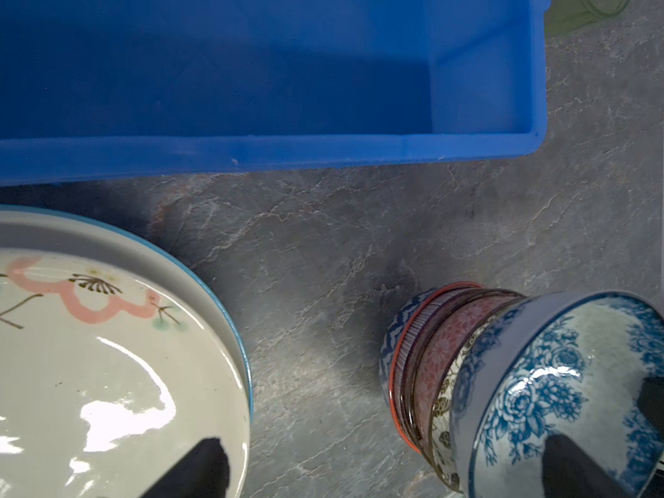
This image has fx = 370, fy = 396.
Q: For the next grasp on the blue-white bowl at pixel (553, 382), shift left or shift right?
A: Should be right.
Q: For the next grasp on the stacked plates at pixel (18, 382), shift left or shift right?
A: Should be left.
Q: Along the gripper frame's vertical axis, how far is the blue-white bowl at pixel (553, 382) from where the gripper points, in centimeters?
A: Shift 6.4 cm down.
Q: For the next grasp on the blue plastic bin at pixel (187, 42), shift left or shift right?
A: Should be left.
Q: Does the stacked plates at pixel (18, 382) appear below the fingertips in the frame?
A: No.
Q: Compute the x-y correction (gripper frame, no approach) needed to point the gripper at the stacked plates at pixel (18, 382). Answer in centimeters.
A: The gripper should go 16.1 cm left and 3.7 cm down.
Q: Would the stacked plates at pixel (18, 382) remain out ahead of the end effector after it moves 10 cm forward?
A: No.
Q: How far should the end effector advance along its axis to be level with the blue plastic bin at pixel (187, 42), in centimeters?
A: 17.8 cm in the pointing direction.
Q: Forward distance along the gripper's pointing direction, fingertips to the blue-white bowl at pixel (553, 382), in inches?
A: It's 3.5 in.
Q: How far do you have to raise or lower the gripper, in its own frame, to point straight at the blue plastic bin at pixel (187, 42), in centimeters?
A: The gripper should go 9.3 cm up.
